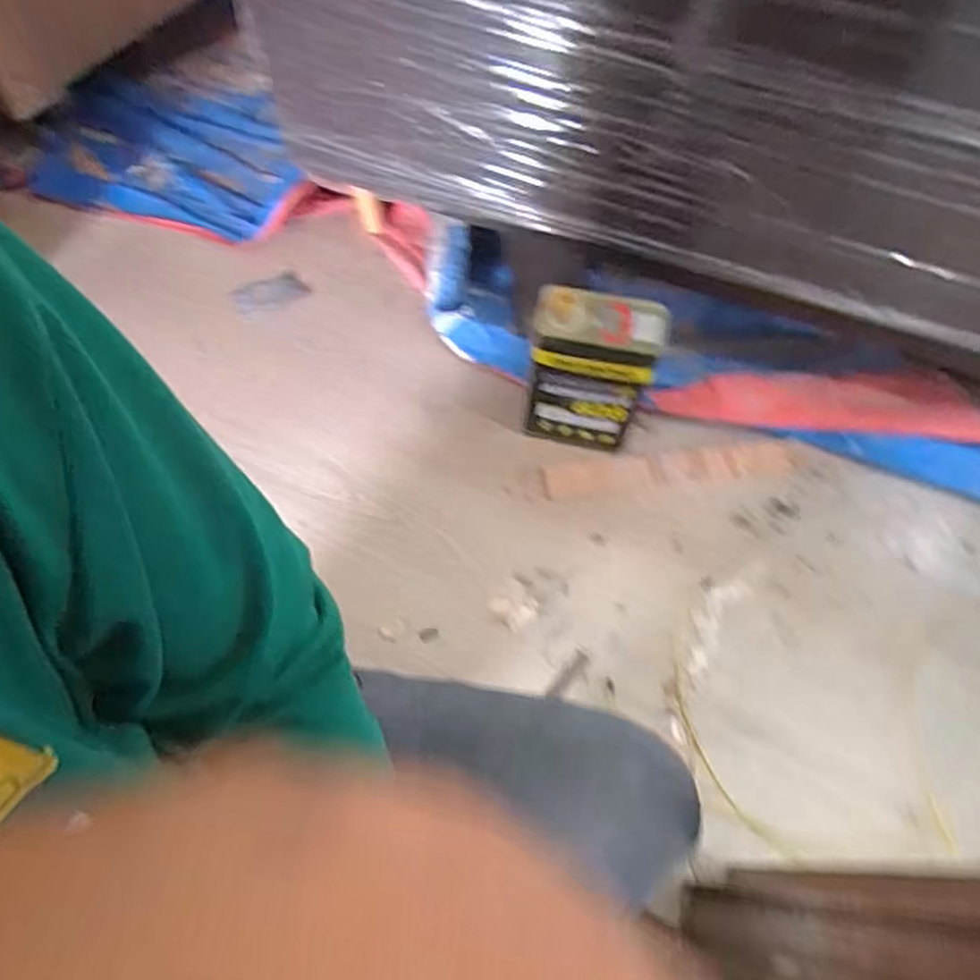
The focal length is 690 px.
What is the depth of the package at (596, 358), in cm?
102.7
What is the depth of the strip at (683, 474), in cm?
109.1
